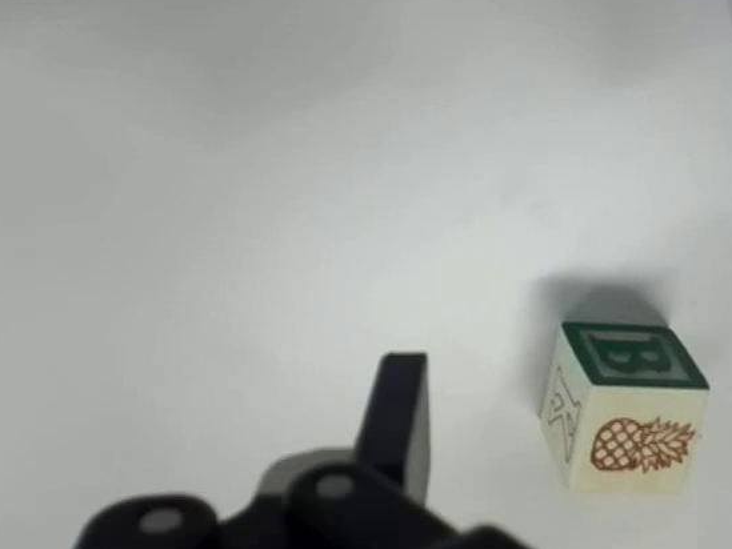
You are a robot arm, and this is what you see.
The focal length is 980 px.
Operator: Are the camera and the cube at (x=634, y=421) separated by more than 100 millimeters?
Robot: Yes
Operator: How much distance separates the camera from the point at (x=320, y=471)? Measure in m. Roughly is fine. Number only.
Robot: 0.12
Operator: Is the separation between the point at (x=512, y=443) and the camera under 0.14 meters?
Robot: No
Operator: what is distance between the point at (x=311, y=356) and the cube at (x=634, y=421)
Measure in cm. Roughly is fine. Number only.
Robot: 8
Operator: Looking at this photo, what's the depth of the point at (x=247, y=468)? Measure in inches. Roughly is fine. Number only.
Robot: 10
